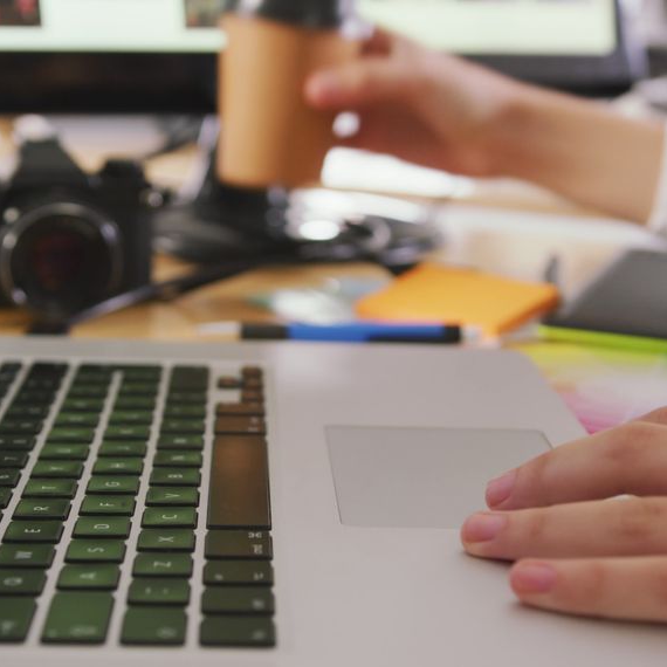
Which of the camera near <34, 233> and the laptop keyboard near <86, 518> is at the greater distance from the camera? The camera
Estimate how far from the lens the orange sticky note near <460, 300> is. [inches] 26.1 in
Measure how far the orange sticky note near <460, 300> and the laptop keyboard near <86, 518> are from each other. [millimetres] 298 mm
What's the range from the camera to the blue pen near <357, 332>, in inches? 23.7 in
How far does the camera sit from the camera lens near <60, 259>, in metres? 0.633 m
